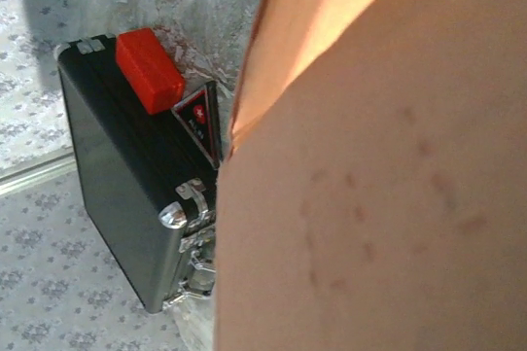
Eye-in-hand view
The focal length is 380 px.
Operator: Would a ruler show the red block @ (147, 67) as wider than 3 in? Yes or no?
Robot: no
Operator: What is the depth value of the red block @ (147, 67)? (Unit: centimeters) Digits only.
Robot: 29.7
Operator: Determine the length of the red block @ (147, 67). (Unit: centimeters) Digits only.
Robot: 6.8
